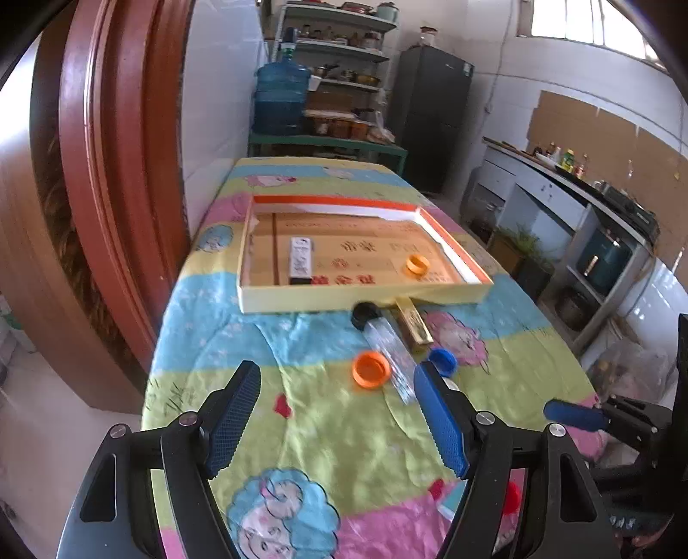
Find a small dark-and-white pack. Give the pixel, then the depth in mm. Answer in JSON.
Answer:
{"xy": [301, 259], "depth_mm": 301}

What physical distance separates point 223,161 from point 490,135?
91.35 inches

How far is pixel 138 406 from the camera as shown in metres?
0.51

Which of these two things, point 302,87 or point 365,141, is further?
point 365,141

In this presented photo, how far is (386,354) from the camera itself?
0.719ft

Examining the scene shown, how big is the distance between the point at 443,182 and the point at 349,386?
267.5 cm

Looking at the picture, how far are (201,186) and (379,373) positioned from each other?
0.41 meters

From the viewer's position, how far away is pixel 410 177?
89.28 inches

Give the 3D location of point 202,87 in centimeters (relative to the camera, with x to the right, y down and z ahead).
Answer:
(-21.9, -33.2, 28.6)

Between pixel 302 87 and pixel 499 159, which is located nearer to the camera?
pixel 302 87

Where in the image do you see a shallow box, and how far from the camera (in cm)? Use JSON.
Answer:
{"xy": [322, 296], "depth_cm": 25.1}

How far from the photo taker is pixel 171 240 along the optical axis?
0.956 ft

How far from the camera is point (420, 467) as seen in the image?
0.520 ft

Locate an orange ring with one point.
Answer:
(419, 263)

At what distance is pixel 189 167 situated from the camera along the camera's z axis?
317 mm

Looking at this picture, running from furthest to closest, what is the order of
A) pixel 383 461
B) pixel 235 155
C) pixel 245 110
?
pixel 245 110 > pixel 235 155 > pixel 383 461

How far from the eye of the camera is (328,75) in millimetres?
1726

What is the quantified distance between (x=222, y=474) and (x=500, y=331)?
0.33 m

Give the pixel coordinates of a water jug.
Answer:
(281, 96)

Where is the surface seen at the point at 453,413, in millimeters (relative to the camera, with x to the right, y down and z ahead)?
(38, 40, 76)

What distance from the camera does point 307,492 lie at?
13.7cm
